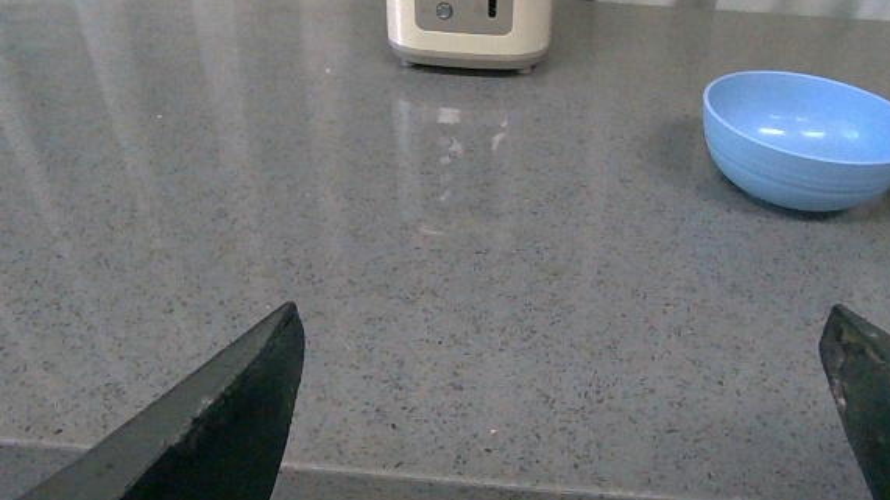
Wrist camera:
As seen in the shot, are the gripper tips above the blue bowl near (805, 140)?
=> no
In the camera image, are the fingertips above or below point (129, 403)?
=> above
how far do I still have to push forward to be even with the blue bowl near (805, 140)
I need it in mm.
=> approx. 337 mm
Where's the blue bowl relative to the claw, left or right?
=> right
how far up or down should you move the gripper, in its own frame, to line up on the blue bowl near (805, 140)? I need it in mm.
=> 123 mm down
